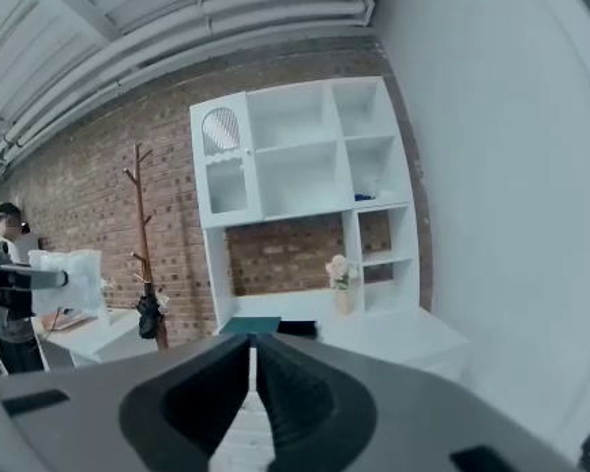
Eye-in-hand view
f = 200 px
Would you say the point at (x=151, y=136) lies more than 0.9 meters from where the camera is? Answer yes or no.
Yes

what's the real distance the point at (x=145, y=365) to the point at (x=266, y=328)
(in metres) Answer in a sentence.
They're about 0.810 meters apart.

What depth would a depth sensor at the camera report for the point at (x=117, y=67) (metres)? Tell me briefly.
Looks like 0.856 meters.

What depth would a depth sensor at the camera report for the point at (x=286, y=104) (metres)? Tell me briefly.
Roughly 1.010 meters from the viewpoint.

camera to the point at (x=266, y=328) distance pls
(in metres) Answer in a sentence.
That's 0.792 meters.

